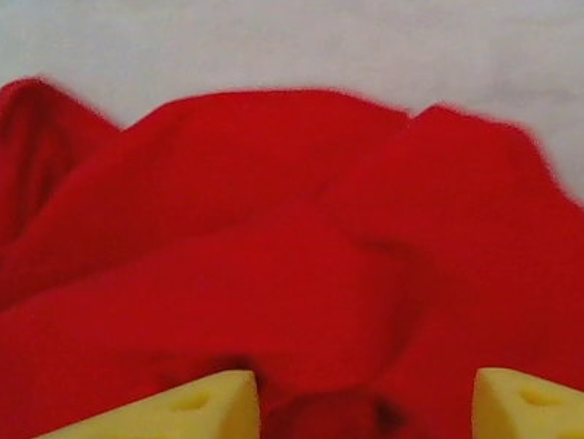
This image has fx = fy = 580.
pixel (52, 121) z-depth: 33.4 centimeters.
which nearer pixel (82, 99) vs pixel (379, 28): Pixel (379, 28).
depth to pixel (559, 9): 27.6 centimeters.
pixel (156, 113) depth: 30.4 centimeters.
